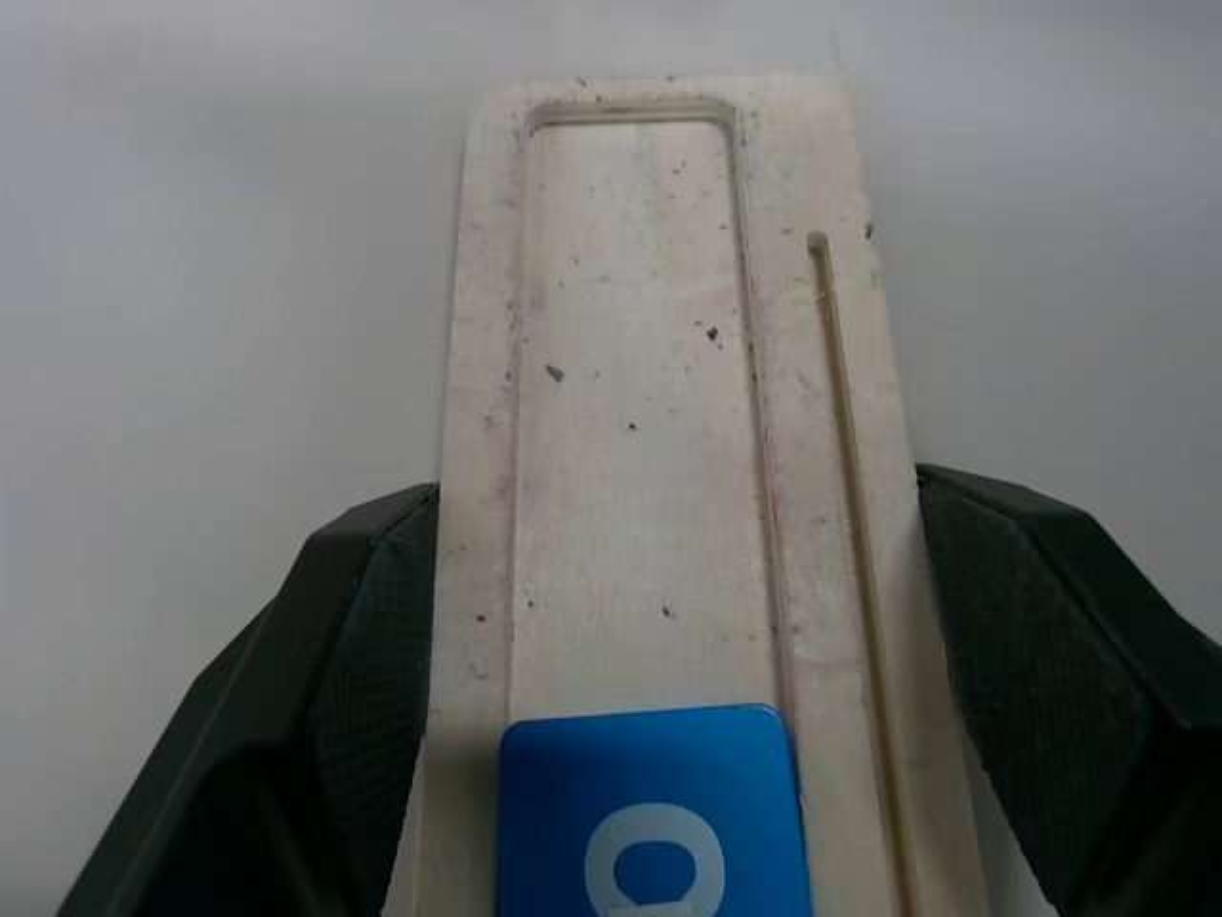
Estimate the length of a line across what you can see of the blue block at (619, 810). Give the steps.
True span ≈ 3.2 cm
Opposite edges: (501, 810), (799, 810)
Span in the image = 799 - 501 = 298 px
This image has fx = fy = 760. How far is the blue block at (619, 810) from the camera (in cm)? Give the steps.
Distance = focal length · true span / span in the image = 760 · 3.2 / 298 = 8.2 cm
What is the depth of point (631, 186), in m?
0.111
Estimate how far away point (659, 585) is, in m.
0.092
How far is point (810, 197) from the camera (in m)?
0.109
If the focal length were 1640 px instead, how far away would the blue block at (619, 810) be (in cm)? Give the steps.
Distance = focal length · true span / span in the image = 1640 · 3.2 / 298 = 17.6 cm
